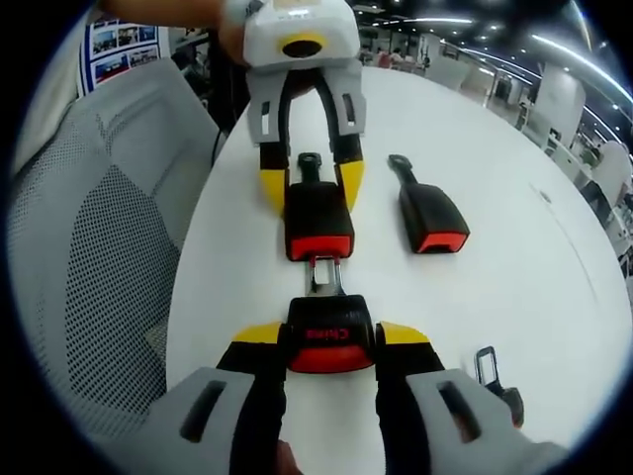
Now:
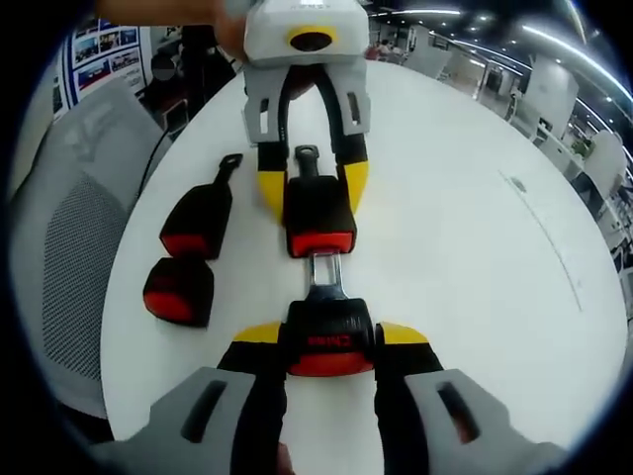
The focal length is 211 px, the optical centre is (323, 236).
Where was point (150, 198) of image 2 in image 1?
[219, 190]
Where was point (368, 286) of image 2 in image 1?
[469, 278]
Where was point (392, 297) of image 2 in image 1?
[485, 286]
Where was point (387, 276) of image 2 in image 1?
[478, 270]
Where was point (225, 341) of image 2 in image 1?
hidden
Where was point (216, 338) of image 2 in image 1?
hidden
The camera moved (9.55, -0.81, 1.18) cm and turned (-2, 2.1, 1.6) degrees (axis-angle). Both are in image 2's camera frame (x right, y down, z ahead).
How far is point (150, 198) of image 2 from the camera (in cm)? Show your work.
Match in image 1: (219, 190)
Lens distortion: too large to triangulate
Estimated depth: about 20.4 cm
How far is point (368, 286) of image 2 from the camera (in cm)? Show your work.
Match in image 1: (469, 278)
Lens distortion: too large to triangulate
Estimated depth: about 15.0 cm
